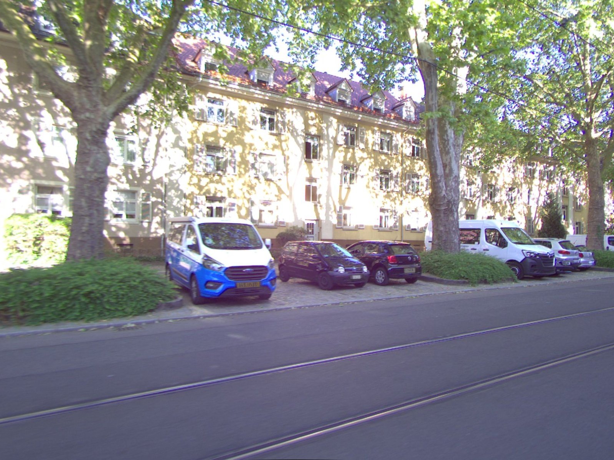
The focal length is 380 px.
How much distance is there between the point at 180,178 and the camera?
2120 centimetres

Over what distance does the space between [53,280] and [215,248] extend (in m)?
3.18

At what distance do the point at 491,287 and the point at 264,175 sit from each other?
1578cm

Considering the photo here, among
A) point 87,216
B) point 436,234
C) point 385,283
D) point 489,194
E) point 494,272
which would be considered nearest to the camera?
point 87,216

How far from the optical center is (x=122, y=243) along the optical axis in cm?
1981

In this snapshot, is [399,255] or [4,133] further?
[4,133]

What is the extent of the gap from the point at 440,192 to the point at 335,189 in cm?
1320

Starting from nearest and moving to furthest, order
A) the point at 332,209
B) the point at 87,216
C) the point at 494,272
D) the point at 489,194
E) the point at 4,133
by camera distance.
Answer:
the point at 87,216, the point at 494,272, the point at 4,133, the point at 332,209, the point at 489,194

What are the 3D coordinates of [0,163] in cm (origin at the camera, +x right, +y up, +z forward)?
(-1405, 292, 1697)

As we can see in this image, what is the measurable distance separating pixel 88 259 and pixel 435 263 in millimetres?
11370

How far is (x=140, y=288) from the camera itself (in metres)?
7.83

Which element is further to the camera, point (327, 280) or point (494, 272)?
point (494, 272)

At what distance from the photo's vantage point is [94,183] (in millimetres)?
8679

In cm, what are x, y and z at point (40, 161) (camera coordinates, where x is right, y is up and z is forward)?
(-1276, 314, 1776)

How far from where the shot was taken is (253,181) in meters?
23.9

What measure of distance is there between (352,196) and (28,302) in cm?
2329

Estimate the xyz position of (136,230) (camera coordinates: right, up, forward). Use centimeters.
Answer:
(-912, -3, 2002)

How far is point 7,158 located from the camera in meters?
17.1

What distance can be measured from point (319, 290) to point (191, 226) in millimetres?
3902

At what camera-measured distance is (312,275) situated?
11.9 metres

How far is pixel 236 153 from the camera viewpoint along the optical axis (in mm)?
23305

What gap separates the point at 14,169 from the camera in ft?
56.6
